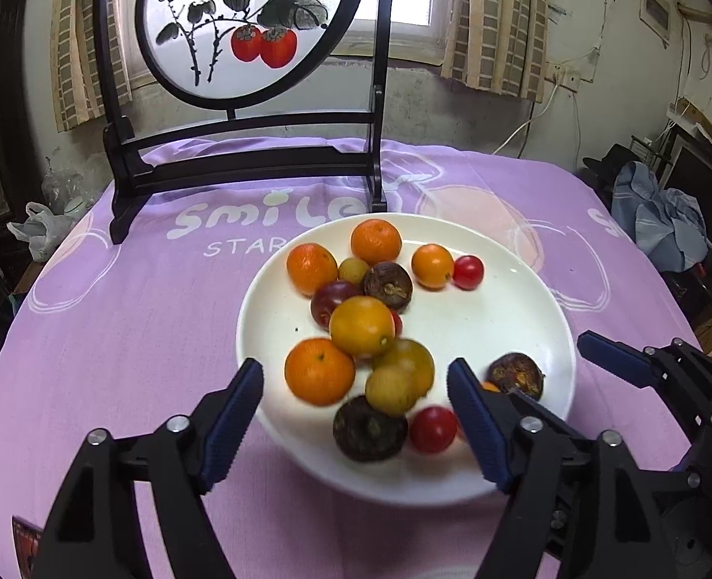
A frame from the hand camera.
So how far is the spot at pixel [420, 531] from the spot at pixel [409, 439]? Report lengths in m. I'd say 0.063 meters.
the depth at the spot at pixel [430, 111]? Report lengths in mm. 867 millimeters, roughly.
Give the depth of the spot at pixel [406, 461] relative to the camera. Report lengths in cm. It's 16.3 centimeters away.
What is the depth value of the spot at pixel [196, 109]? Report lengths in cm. I'd say 77.1 centimeters.
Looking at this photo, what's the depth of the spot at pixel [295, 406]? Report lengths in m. About 0.182 meters.
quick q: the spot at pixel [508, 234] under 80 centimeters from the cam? Yes
